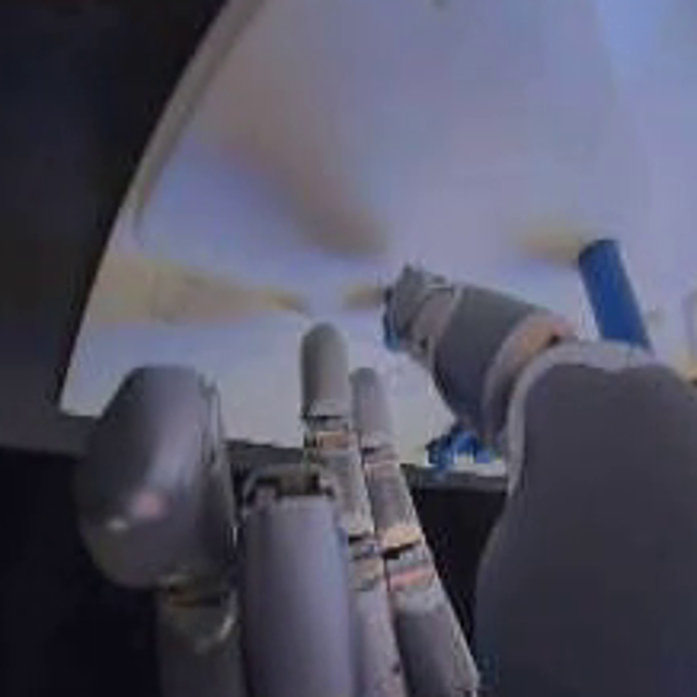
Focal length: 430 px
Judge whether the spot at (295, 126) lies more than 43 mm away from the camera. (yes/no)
Yes
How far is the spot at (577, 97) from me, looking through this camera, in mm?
103
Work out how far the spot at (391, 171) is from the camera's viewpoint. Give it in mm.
120
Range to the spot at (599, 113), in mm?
106
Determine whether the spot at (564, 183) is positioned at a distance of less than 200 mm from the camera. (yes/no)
Yes
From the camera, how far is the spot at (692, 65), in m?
0.089
